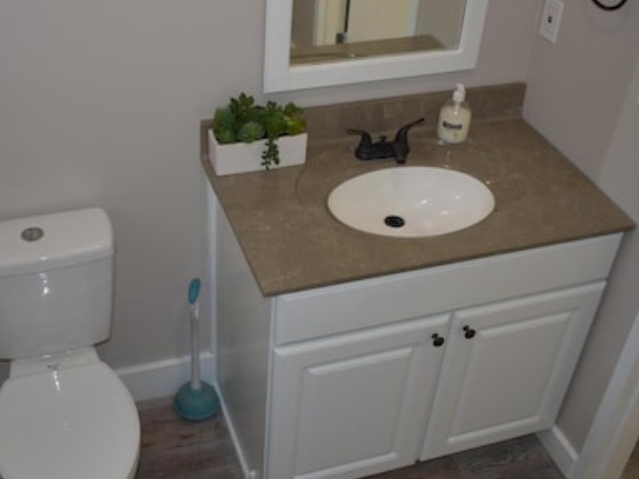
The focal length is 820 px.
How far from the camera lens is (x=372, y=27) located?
86.2 inches

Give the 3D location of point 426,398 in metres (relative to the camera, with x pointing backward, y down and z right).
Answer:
(-2.23, 0.43, 0.29)

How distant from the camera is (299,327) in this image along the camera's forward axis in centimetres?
190

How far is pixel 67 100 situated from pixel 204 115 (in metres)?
0.36

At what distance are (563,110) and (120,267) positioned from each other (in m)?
1.31

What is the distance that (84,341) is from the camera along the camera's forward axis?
2.20 metres

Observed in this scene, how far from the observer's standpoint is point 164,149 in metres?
2.15

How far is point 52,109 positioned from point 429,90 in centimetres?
104

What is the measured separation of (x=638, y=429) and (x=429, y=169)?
949 mm

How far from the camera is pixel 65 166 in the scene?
2074mm

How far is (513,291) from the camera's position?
2.10 metres

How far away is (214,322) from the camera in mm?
2557

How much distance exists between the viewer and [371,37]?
220 cm

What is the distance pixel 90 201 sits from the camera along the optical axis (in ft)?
7.10

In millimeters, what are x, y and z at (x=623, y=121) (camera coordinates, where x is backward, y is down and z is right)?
(-2060, -289, 739)

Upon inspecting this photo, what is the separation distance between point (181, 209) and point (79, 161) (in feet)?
1.07

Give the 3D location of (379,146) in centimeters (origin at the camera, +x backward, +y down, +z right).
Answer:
(-224, -25, 16)

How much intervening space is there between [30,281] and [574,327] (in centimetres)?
145

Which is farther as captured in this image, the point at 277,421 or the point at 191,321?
the point at 191,321

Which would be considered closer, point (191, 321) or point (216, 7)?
point (216, 7)

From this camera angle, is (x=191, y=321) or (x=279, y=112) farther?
(x=191, y=321)
